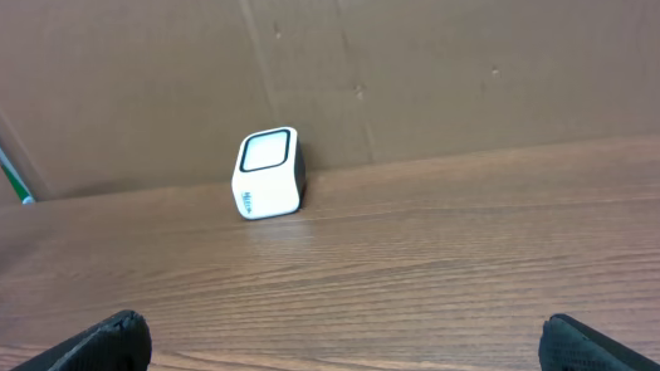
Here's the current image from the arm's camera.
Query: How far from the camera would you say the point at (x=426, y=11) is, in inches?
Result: About 21.0in
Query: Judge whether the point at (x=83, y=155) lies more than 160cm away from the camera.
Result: No
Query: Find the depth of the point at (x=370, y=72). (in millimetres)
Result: About 593mm
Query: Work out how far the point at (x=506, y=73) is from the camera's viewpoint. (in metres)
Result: About 0.541m
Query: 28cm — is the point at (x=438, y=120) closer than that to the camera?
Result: No
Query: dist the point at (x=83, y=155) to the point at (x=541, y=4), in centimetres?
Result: About 85.9cm
